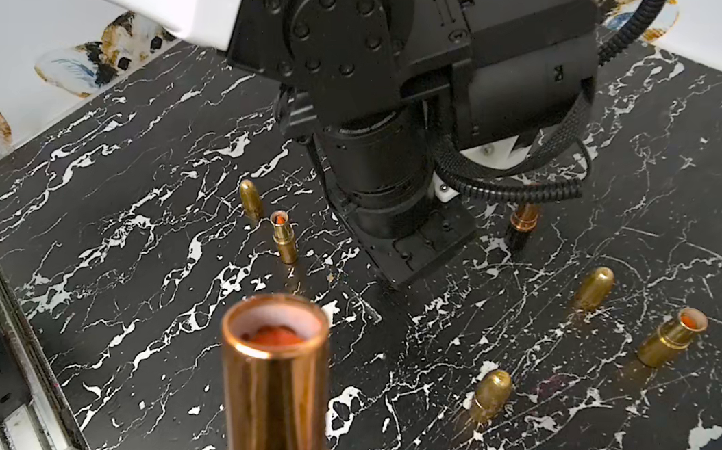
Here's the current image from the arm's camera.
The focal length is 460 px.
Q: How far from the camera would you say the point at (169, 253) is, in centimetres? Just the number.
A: 46.1
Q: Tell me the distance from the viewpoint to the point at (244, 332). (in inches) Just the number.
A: 2.4
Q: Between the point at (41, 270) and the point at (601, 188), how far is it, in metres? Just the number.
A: 0.579
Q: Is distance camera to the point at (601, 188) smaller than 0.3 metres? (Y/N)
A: N
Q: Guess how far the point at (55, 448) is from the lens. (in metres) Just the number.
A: 0.353
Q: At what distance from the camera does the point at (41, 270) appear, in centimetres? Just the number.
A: 45.5
